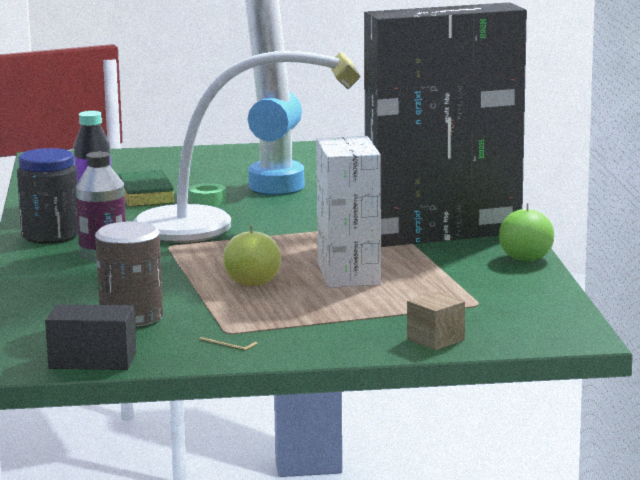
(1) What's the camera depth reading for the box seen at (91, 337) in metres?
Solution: 1.91 meters
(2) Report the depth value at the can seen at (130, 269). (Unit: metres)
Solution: 2.01 meters
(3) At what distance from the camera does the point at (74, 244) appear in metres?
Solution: 2.35 meters
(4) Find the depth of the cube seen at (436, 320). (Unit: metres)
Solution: 1.95 meters
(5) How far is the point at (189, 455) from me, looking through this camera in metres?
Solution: 3.77 meters
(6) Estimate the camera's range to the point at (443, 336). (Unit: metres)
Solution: 1.96 meters
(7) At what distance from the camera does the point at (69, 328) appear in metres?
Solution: 1.90 meters
